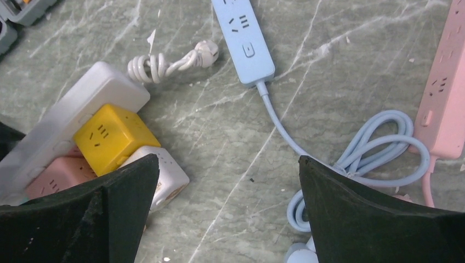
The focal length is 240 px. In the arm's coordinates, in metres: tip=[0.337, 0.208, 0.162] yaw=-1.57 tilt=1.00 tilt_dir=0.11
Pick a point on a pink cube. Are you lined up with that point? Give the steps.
Pink cube: at (68, 172)
Going straight down, the gripper lands at: (253, 160)
Gap right in the picture ≈ -0.200 m
Gap up in the picture ≈ -0.013 m
Picture right, in the arm's axes = (cos(yaw), sin(yaw)) = (cos(-1.57), sin(-1.57)) = (0.001, -1.000)
Picture up, in the arm's axes = (-sin(yaw), cos(yaw)) = (1.000, 0.001)
Move = gap right × picture right + gap up × picture up = -0.200 × (0.001, -1.000) + (-0.013) × (1.000, 0.001) = (-0.013, 0.200) m
Goal = tip + move = (0.337, 0.208) + (-0.013, 0.200) = (0.324, 0.408) m
Length of the move = √((-0.013)² + 0.200²) = 0.200 m
Lined up (within 0.02 m)? 0.200 ≥ 0.02, so no
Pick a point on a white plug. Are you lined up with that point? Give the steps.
White plug: at (173, 179)
Going straight down, the gripper lands at: (253, 160)
Gap right in the picture ≈ -0.081 m
Gap up in the picture ≈ -0.020 m
Picture right, in the arm's axes = (cos(yaw), sin(yaw)) = (cos(-1.57), sin(-1.57)) = (0.001, -1.000)
Picture up, in the arm's axes = (-sin(yaw), cos(yaw)) = (1.000, 0.001)
Move = gap right × picture right + gap up × picture up = -0.081 × (0.001, -1.000) + (-0.020) × (1.000, 0.001) = (-0.020, 0.081) m
Goal = tip + move = (0.337, 0.208) + (-0.020, 0.081) = (0.317, 0.289) m
Length of the move = √((-0.020)² + 0.081²) = 0.083 m
Lined up (within 0.02 m)? 0.083 ≥ 0.02, so no
